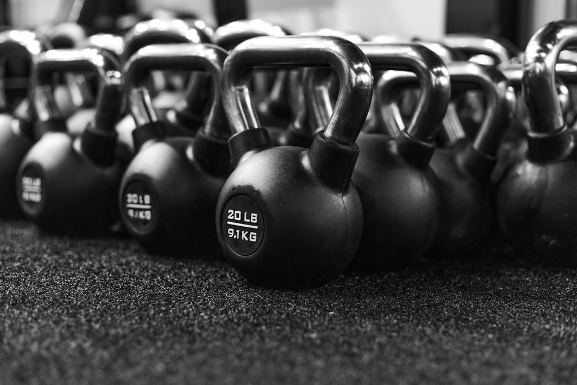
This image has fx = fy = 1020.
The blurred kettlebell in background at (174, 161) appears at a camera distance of 48.3 in.
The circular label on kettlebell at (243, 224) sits 42.7 in from the camera.
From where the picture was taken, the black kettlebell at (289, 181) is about 41.8 in away.
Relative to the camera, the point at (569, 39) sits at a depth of 46.5 in.
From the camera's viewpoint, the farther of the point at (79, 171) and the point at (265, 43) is the point at (79, 171).
